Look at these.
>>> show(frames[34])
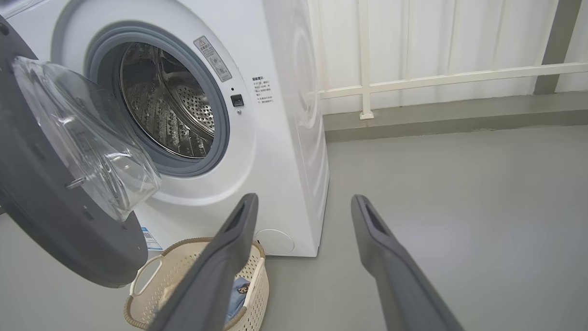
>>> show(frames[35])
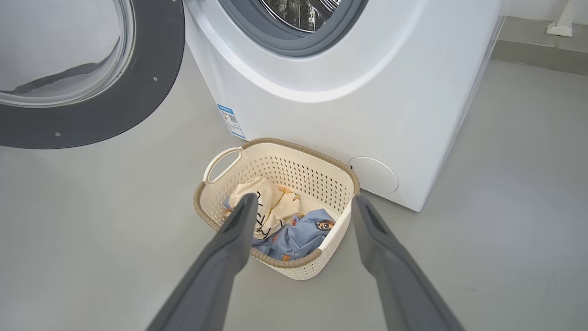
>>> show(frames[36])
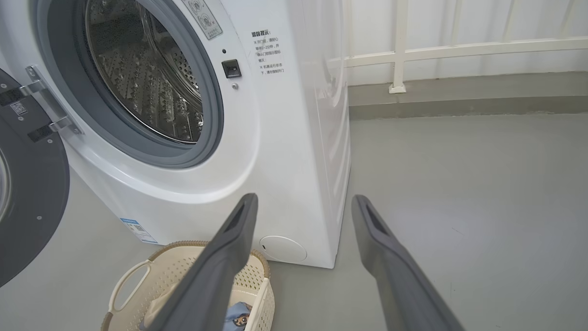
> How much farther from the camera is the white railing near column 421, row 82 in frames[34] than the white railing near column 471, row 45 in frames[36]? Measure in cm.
21.9 centimeters.
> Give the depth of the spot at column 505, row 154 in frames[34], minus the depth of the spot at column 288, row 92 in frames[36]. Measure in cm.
56.1 centimeters.
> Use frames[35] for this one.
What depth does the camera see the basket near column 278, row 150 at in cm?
52.8 centimeters.
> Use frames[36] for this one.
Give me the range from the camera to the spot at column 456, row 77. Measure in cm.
101.0 centimeters.
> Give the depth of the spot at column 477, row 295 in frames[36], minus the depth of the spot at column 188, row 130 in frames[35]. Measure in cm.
-41.4 centimeters.
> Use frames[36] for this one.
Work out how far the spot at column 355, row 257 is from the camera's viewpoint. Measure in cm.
53.7 centimeters.
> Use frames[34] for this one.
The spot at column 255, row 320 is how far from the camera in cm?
46.6 centimeters.
